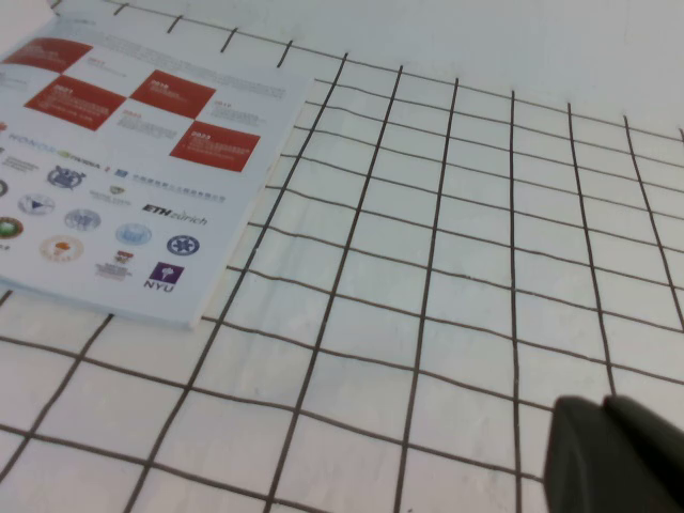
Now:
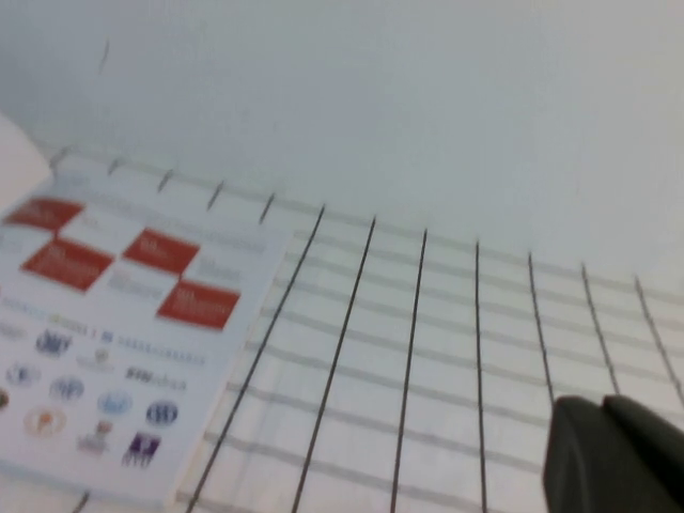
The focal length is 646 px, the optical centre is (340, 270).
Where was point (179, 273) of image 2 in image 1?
[193, 115]
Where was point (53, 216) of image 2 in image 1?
[58, 57]
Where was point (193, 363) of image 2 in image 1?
[213, 201]
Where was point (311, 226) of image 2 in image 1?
[333, 71]
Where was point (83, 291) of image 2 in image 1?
[94, 129]
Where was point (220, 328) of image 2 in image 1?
[239, 169]
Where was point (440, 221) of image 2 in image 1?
[472, 69]
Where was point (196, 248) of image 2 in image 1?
[210, 91]
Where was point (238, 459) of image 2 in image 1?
[263, 288]
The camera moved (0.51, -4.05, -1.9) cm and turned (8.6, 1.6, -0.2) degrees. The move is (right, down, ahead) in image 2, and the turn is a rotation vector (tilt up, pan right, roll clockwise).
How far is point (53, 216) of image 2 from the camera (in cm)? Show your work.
Match in image 1: (58, 57)
Lens distortion: small
Without the rotation = (58, 57) rotated by (-8.6, -1.6, 0.2) degrees = (48, 157)
Shift in y = 157 - 216 = -59 px
Pixels from centre = 157 - 270 = -113 px
Depth = (focal length · move down - pixels from centre · move ahead) / shift = (646 · (-4.05) - (-113) · (-1.9)) / (-59) = (-2616.3 - 214.7) / (-59) = -2831 / (-59) = 48.0 cm
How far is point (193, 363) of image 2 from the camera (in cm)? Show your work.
Match in image 1: (213, 201)
Lens distortion: small
Without the rotation = (213, 201) rotated by (-8.6, -1.6, 0.2) degrees = (195, 298)
Shift in y = 298 - 363 = -65 px
Pixels from centre = 298 - 270 = 28 px
Depth = (focal length · move down - pixels from centre · move ahead) / shift = (646 · (-4.05) - 28 · (-1.9)) / (-65) = (-2616.3 - (-53.2)) / (-65) = -2563.1 / (-65) = 39.4 cm
